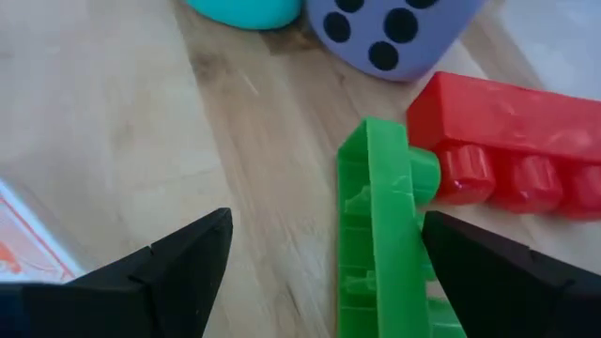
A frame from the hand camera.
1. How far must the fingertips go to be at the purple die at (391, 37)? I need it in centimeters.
9.9 cm
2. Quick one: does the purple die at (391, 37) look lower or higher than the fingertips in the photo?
Higher
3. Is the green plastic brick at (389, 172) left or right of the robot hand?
Right
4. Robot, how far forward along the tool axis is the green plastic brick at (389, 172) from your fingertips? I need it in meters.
0.011 m
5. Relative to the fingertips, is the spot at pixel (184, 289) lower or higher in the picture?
Lower
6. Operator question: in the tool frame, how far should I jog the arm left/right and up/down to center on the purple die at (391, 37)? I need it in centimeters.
Right 3.4 cm, up 6.4 cm
